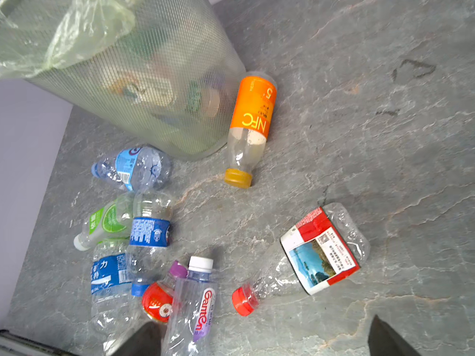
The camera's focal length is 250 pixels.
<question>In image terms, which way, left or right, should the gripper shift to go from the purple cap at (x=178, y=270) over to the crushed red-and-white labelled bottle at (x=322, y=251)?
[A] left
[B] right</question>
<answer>B</answer>
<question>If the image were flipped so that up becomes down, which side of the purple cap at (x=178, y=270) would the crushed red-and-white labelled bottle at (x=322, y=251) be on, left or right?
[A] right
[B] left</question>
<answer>A</answer>
